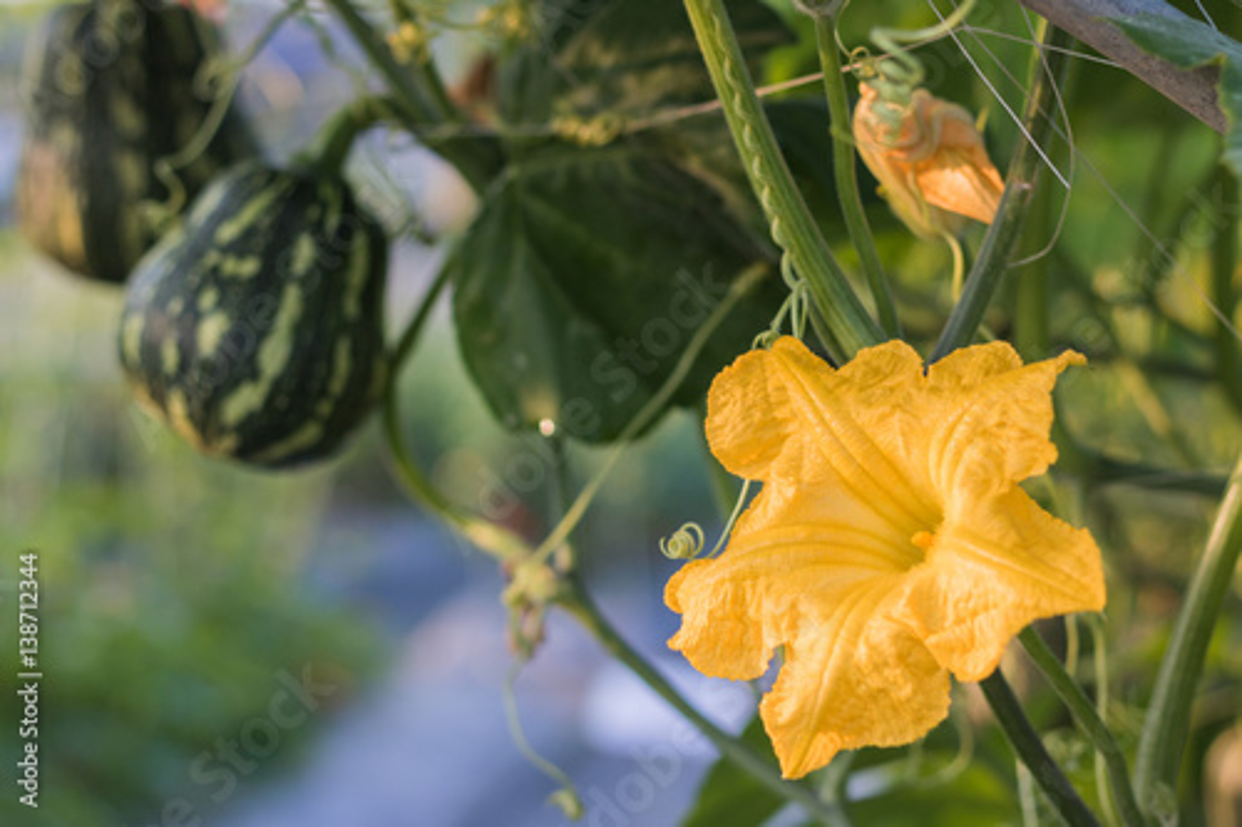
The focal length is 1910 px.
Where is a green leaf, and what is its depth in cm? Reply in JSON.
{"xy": [597, 289], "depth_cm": 75.6}
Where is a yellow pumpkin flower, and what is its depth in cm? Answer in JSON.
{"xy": [880, 537], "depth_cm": 49.6}
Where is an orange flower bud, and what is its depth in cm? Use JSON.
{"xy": [927, 162], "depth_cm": 56.2}
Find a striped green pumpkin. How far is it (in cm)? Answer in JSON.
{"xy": [262, 319], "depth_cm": 79.9}
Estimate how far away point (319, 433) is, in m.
0.836
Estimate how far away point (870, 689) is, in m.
0.466
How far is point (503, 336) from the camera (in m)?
0.756
